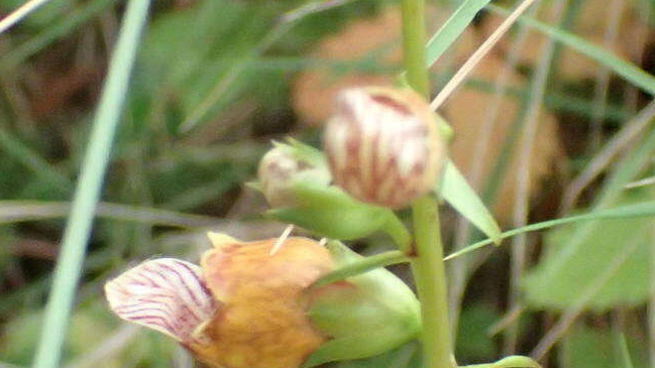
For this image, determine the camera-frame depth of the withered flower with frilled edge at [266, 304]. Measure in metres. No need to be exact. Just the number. 0.29
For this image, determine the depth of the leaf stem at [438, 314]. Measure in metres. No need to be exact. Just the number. 0.28
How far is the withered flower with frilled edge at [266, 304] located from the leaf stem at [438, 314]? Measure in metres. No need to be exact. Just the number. 0.02
